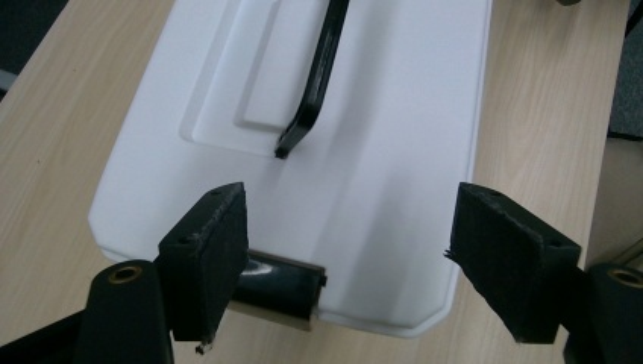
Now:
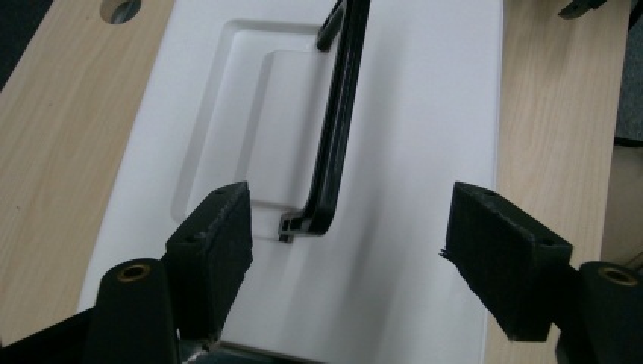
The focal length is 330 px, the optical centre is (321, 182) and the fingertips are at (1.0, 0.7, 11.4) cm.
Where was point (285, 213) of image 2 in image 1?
[281, 133]
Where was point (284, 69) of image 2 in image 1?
[290, 10]
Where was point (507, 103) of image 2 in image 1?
[505, 82]
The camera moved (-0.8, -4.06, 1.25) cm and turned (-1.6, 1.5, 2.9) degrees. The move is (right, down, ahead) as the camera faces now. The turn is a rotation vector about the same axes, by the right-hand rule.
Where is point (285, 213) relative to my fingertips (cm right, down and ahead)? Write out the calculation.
In image 1: (281, 133)
Lens distortion: small
Corrected for the turn = (281, 133) rotated by (1.6, -1.5, -2.9) degrees = (269, 126)
Parallax in y = 126 - 213 = -87 px
Pixels from centre = 126 - 182 = -56 px
Depth = (focal length × move down - pixels from centre × move ahead) / parallax = (330 × (-4.06) - (-56) × 1.25) / (-87) = (-1339.8 - (-70)) / (-87) = -1269.8 / (-87) = 14.6 cm
Right of the camera = (x - centre x) × depth / focal length = (285 - 321) × 14.6 / 330 = -1.6 cm
Down from the camera = (y - centre y) × depth / focal length = (213 - 182) × 14.6 / 330 = 1.4 cm
Offset = (right, down, depth) - fingertips = (-1.6, 1.4, 14.6) - (1.0, 0.7, 11.4) = (-2.6, 0.7, 3.2) cm
If I closed now, would that point be between the fingertips? no
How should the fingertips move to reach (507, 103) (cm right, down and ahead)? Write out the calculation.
In image 1: (505, 82)
Lens distortion: small
Corrected for the turn = (505, 82) rotated by (1.6, -1.5, -2.9) degrees = (490, 64)
Parallax in y = 64 - 103 = -39 px
Pixels from centre = 64 - 182 = -118 px
Depth = (focal length × move down - pixels from centre × move ahead) / parallax = (330 × (-4.06) - (-118) × 1.25) / (-39) = (-1339.8 - (-147.5)) / (-39) = -1192.3 / (-39) = 30.6 cm
Right of the camera = (x - centre x) × depth / focal length = (507 - 321) × 30.6 / 330 = 17.2 cm
Down from the camera = (y - centre y) × depth / focal length = (103 - 182) × 30.6 / 330 = -7.3 cm
Offset = (right, down, depth) - fingertips = (17.2, -7.3, 30.6) - (1.0, 0.7, 11.4) = (16.2, -8.0, 19.2) cm
If I closed now, would that point be between the fingertips? no
